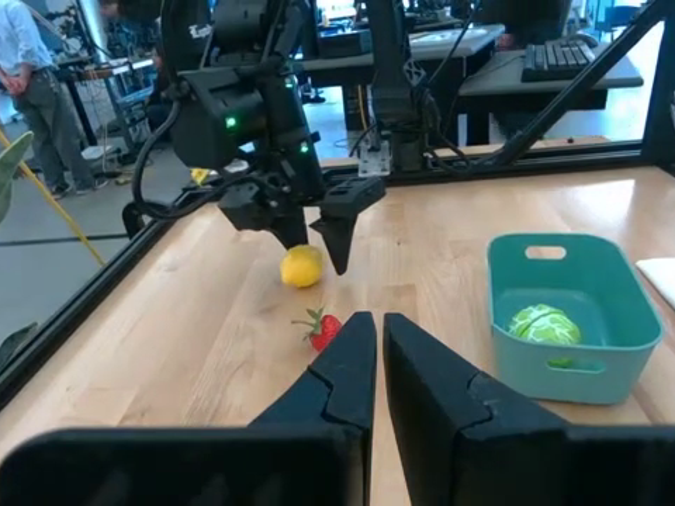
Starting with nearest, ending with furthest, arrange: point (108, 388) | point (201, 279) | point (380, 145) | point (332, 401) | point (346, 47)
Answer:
point (332, 401) < point (108, 388) < point (201, 279) < point (380, 145) < point (346, 47)

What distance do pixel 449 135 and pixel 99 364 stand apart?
87.2 centimetres

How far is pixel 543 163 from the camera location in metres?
0.675

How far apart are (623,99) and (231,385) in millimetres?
884

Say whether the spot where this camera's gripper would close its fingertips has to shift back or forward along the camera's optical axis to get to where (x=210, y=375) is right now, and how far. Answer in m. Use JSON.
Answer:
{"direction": "forward", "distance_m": 0.270}

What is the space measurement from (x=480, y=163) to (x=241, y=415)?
0.520 metres

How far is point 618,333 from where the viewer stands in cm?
34.3

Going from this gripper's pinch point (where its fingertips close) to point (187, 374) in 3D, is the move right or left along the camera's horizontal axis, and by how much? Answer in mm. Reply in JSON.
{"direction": "left", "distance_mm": 138}

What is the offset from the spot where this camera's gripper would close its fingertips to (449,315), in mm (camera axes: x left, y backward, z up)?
(-90, -302, -37)

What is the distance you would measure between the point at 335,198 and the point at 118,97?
12.751ft

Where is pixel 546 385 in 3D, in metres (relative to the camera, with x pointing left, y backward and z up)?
(-0.141, -0.304, -0.090)

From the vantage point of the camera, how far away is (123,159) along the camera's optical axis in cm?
373.4

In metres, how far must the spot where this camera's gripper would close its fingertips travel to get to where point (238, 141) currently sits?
0.334

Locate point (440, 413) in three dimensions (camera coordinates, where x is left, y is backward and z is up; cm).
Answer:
(-1.5, -6.5, -2.3)

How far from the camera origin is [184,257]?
1.897 feet

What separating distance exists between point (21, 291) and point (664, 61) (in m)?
2.659

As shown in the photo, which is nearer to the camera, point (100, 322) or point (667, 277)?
point (667, 277)

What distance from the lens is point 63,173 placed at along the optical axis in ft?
11.703

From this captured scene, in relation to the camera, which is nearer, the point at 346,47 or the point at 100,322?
the point at 100,322

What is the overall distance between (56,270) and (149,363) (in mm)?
2429

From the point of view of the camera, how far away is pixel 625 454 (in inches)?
1.39

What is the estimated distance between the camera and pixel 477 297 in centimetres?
43.0

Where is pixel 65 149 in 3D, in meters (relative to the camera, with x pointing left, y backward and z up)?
(2.059, -3.436, 0.782)

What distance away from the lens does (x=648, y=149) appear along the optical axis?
0.655 metres

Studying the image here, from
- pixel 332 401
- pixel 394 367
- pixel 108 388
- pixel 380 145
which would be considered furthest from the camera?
pixel 380 145

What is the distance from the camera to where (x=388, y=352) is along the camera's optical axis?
95 mm

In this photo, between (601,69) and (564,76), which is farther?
(564,76)
